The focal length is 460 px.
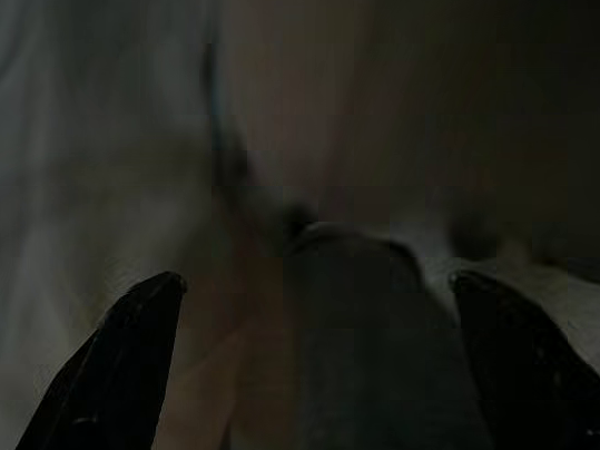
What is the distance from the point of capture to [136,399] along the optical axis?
0.264 feet

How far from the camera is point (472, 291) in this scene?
10.2cm

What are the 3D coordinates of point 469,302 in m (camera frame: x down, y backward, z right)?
(0.017, -0.103, 0.038)

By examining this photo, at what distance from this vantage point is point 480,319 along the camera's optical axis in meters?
0.099

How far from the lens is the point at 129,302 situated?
0.286ft

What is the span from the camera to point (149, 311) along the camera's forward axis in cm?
8.9

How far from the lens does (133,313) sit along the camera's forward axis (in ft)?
0.276

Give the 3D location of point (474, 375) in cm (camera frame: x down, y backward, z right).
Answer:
(3.4, -10.2, 3.9)

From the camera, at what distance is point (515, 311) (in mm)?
87

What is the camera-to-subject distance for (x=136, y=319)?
0.274ft

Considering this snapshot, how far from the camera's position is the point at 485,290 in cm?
9.7
